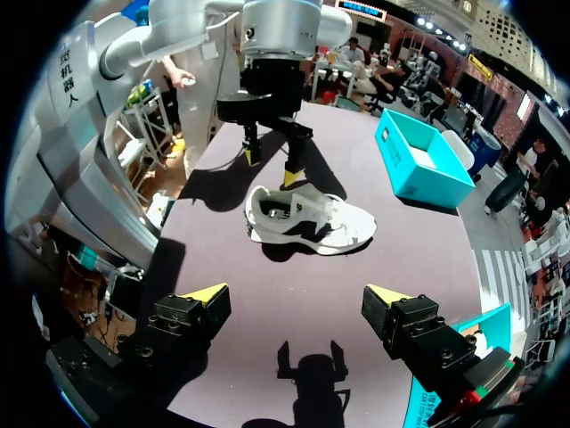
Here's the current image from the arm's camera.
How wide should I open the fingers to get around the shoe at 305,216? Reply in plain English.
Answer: I'd put it at 0.117 m.
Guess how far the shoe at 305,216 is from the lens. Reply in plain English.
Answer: About 0.358 m.
